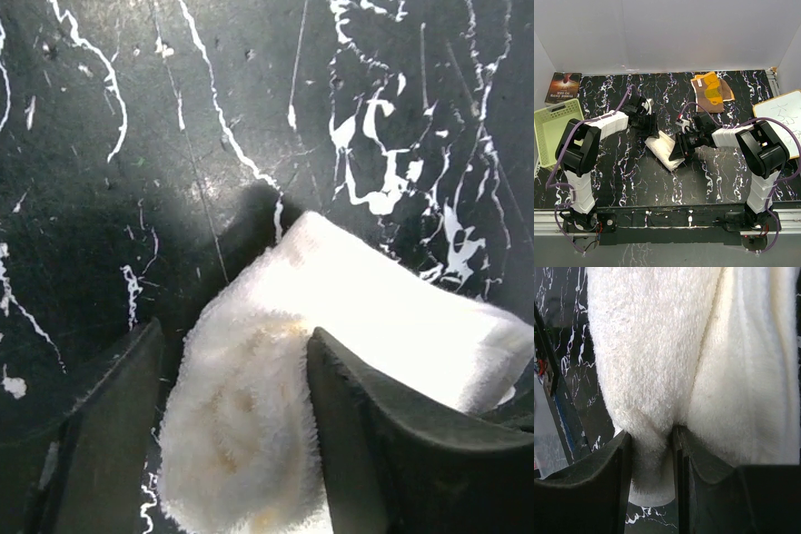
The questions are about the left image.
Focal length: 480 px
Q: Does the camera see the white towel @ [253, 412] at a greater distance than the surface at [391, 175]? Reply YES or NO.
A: NO
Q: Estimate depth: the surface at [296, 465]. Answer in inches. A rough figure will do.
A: 5 inches
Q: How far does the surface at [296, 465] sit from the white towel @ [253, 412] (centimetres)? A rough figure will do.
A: 2 centimetres
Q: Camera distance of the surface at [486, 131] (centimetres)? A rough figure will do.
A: 18 centimetres
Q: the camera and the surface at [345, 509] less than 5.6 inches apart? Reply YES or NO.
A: YES
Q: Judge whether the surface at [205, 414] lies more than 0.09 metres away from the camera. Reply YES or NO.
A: YES
